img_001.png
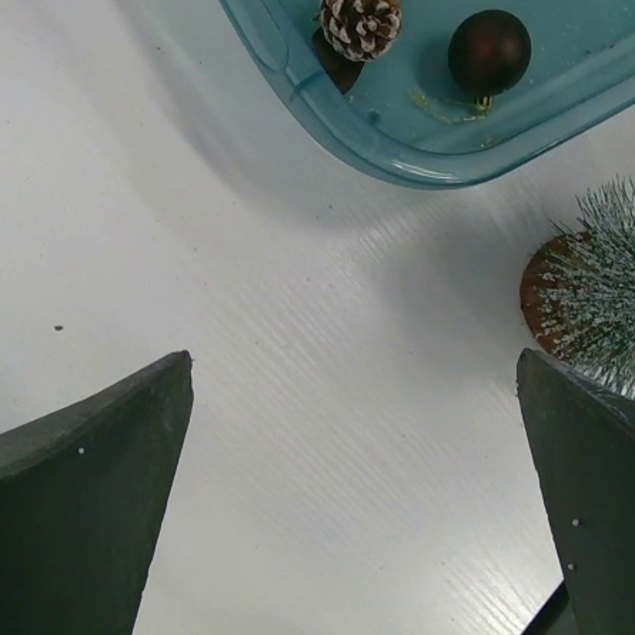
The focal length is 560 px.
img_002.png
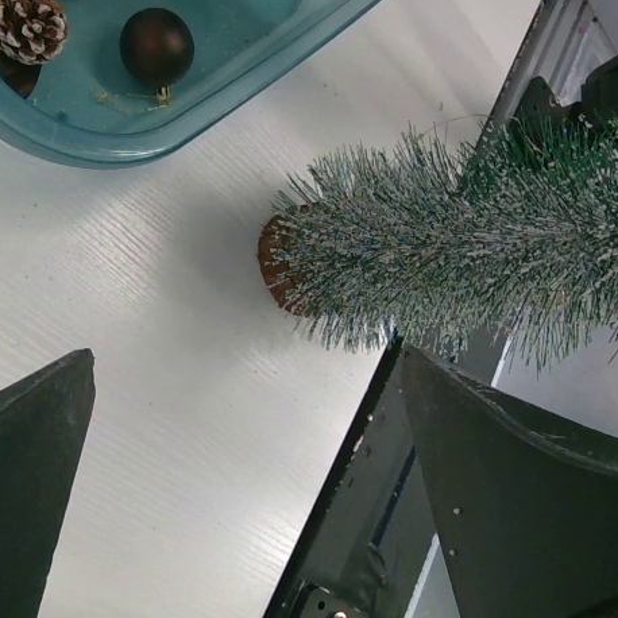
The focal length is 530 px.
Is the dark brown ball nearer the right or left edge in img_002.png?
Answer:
left
